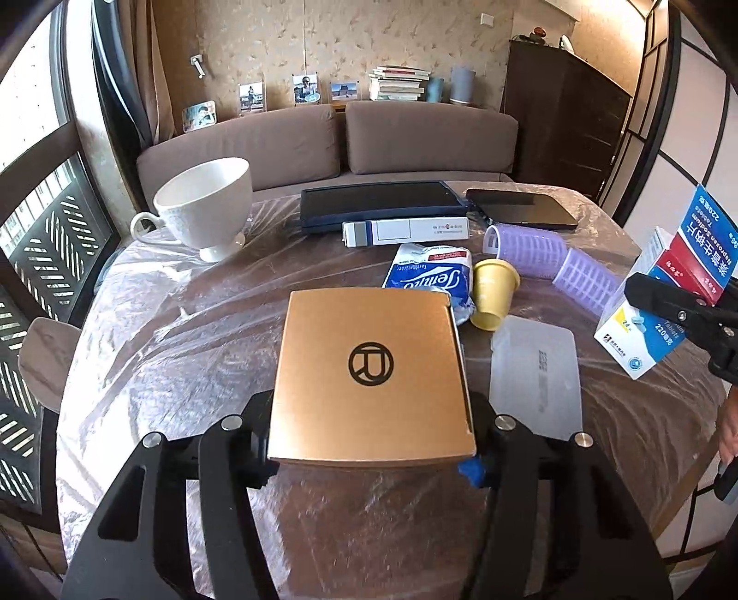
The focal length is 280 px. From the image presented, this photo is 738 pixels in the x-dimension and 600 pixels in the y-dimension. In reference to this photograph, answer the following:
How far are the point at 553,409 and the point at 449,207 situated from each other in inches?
7.70

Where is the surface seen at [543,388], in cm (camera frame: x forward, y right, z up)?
(12.3, 9.5, -4.6)

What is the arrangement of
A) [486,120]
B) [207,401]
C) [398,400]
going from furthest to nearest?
[486,120], [207,401], [398,400]

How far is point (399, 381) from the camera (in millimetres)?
73

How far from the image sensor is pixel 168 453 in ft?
0.190

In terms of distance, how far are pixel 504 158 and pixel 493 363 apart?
1.520m

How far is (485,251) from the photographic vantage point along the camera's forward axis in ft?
0.729

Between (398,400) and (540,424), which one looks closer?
(398,400)

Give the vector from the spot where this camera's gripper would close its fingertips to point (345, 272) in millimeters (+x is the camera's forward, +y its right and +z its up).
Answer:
(79, -14, 58)

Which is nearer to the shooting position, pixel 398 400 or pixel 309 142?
pixel 398 400

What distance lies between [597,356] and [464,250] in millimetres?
140

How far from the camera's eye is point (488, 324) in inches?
6.64

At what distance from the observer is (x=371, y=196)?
0.256 meters

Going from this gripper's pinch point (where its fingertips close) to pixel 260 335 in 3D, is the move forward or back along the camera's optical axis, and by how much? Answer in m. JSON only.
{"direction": "forward", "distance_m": 0.042}

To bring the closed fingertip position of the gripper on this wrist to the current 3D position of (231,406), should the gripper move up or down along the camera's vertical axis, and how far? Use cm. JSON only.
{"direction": "down", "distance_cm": 2.5}

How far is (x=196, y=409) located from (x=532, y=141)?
5.585 ft

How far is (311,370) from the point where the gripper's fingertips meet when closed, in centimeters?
5.8

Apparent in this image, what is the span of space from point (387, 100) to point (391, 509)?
1.360m

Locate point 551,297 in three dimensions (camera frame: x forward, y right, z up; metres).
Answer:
(0.200, 0.157, 0.005)

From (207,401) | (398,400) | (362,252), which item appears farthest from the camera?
(362,252)

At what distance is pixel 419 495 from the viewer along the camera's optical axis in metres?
0.115

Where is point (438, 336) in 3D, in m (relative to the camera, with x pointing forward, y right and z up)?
(0.081, 0.022, -0.010)

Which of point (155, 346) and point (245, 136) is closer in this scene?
point (155, 346)

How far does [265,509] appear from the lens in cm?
10.6

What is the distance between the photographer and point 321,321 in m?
0.086

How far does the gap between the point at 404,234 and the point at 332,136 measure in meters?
1.098

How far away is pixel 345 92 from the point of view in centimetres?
108.1
